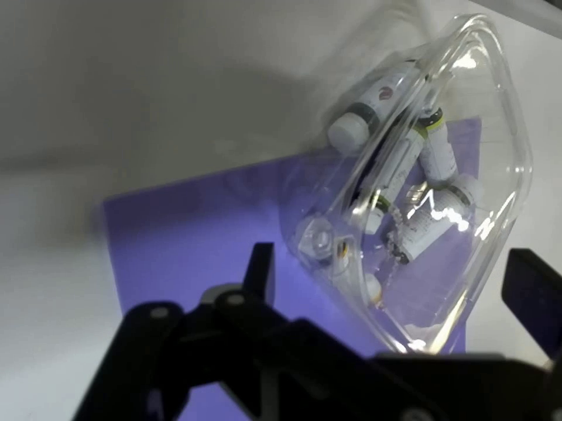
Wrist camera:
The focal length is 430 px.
<question>Give me the range from the camera to the point at [163, 88].
A. 37.7 centimetres
B. 19.9 centimetres</question>
<answer>B.</answer>
<question>What depth would a depth sensor at the camera report for the point at [217, 303]?
A. 24.6 centimetres
B. 52.8 centimetres
C. 11.5 centimetres
D. 5.4 centimetres</question>
<answer>C.</answer>
<question>is the point at [446, 260] more distant from the lens than the point at [271, 285]
A. No
B. Yes</question>
<answer>B.</answer>
<question>How far back from the point at [40, 151] is the point at [303, 310] along the optical axis?
A. 3.5 centimetres
B. 6.3 centimetres
C. 11.2 centimetres</question>
<answer>C.</answer>
<question>Let me know the depth of the point at [110, 390].
A. 8.5 centimetres
B. 5.4 centimetres
C. 13.5 centimetres</question>
<answer>A.</answer>
<question>The point at [446, 260] is how far from the point at [217, 303]?
A. 31.0 centimetres
B. 58.1 centimetres</question>
<answer>A.</answer>
<question>how far is the point at [163, 88] from the point at [110, 390] in real life
A. 6.7 centimetres
B. 14.6 centimetres</question>
<answer>B.</answer>
